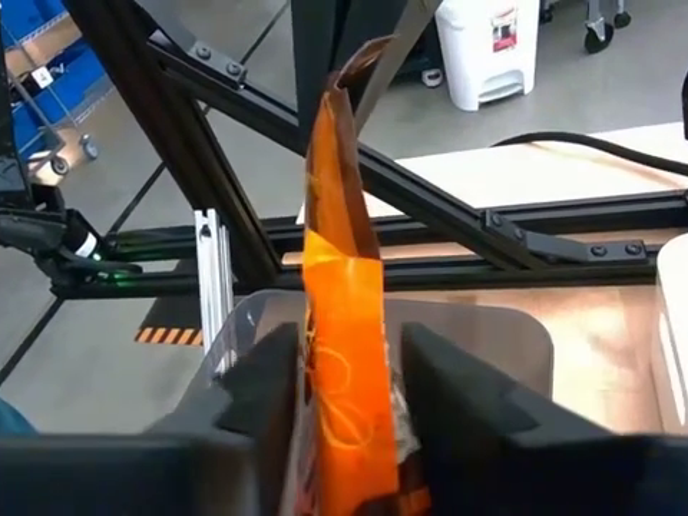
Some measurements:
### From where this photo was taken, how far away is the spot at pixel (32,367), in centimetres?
170.9 cm

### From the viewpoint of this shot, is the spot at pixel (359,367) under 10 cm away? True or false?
true

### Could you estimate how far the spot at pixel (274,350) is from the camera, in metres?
0.087 m

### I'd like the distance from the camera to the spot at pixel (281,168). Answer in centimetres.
210.2 cm

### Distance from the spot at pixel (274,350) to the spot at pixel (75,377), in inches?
72.8 in

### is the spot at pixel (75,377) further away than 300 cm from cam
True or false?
false

